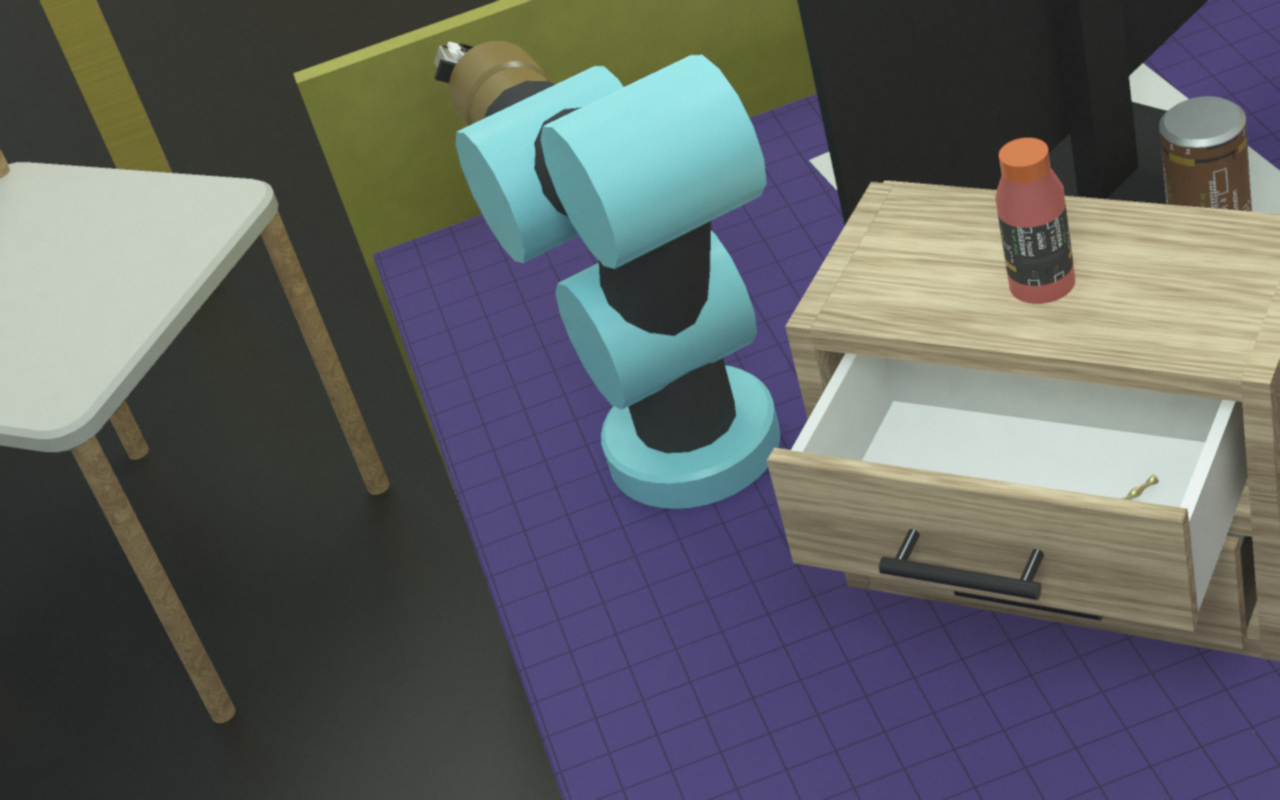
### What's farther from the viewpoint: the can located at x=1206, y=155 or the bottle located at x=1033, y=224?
The can, I'd say.

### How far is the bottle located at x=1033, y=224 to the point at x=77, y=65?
roughly 1.90 metres

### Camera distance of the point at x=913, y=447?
I'd say 1.53 metres.

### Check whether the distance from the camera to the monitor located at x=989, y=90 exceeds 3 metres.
No.

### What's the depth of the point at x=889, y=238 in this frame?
Maybe 1.53 metres.

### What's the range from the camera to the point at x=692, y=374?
That's 1.69 metres.

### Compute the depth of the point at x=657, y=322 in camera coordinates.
1.63 metres from the camera.

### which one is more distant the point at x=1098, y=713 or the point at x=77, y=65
I'd go with the point at x=77, y=65.

